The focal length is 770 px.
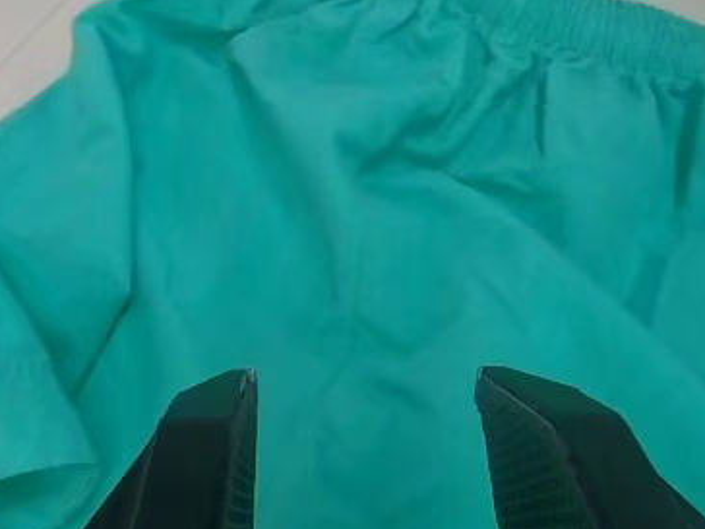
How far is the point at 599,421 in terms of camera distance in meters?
0.080

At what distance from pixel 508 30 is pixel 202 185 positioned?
0.132 metres

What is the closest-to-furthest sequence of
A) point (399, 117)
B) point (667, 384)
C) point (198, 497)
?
point (198, 497) < point (667, 384) < point (399, 117)

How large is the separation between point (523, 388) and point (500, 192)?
162 mm

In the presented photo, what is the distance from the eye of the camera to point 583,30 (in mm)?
291

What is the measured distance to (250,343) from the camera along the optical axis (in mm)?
209

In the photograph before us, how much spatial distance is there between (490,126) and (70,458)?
174mm

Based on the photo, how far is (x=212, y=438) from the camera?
76mm

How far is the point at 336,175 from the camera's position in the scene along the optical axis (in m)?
0.238

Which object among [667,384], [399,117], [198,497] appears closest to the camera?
[198,497]

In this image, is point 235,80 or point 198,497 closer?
point 198,497

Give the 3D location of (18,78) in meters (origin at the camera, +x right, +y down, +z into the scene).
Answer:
(-0.141, -0.079, 0.320)

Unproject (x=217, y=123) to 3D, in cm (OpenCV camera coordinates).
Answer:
(-4.8, -5.0, 27.3)

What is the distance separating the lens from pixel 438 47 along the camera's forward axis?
0.952ft

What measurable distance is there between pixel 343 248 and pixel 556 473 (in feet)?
0.498

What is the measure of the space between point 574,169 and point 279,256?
99mm

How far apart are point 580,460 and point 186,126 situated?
227 mm

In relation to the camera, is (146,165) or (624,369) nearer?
(624,369)

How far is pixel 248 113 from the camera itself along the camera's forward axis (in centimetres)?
26.9

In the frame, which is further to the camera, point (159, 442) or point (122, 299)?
point (122, 299)

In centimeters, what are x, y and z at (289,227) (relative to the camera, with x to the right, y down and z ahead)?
(-1.9, -1.1, 23.6)

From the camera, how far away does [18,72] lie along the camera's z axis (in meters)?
0.324

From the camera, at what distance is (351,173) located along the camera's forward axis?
242mm
